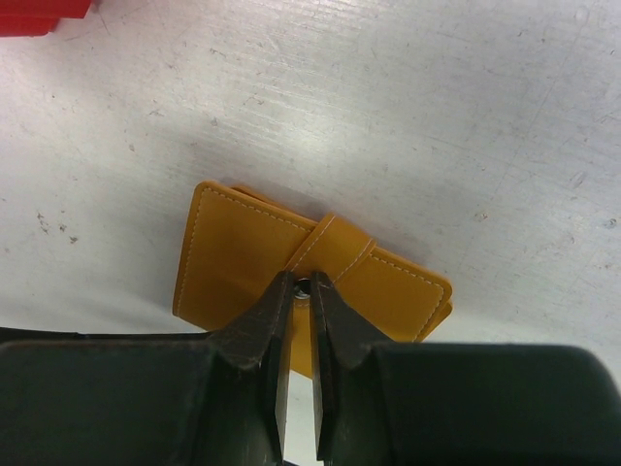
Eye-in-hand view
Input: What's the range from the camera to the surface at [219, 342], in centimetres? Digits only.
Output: 7.8
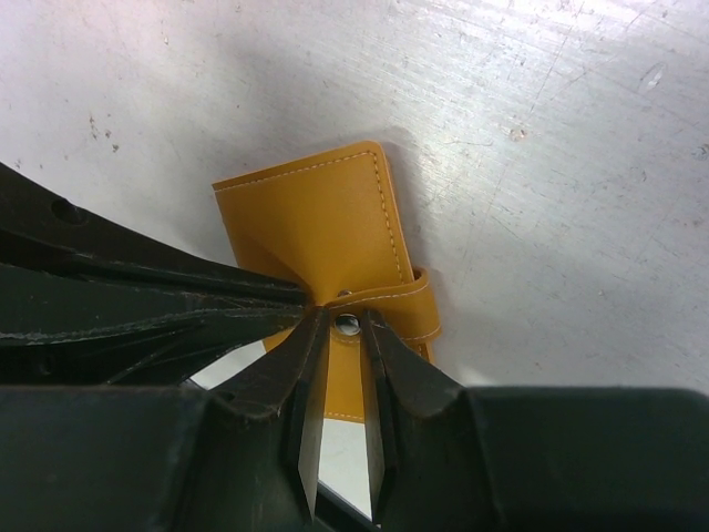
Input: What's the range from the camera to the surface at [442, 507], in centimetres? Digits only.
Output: 4.3
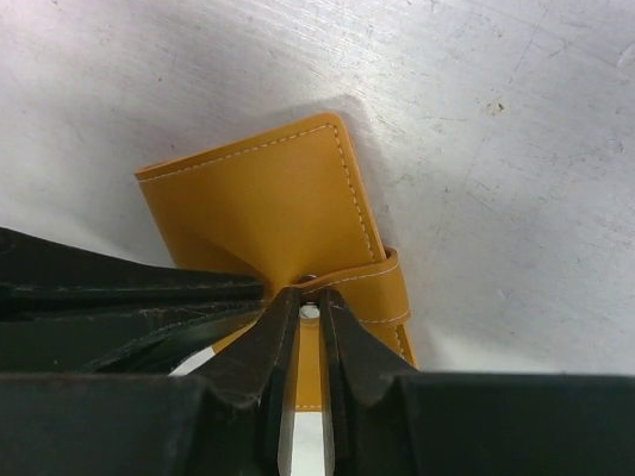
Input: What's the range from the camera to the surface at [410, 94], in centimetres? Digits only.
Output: 13.1
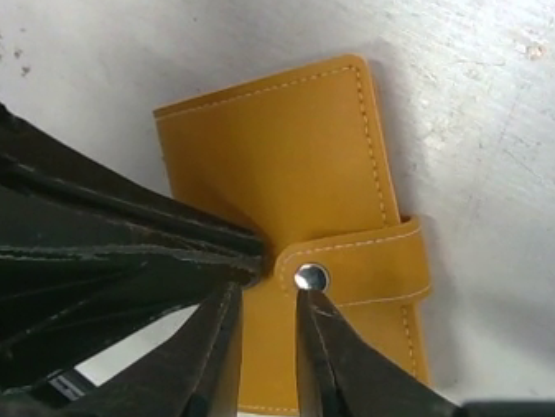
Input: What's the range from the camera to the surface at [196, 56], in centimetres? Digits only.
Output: 21.0
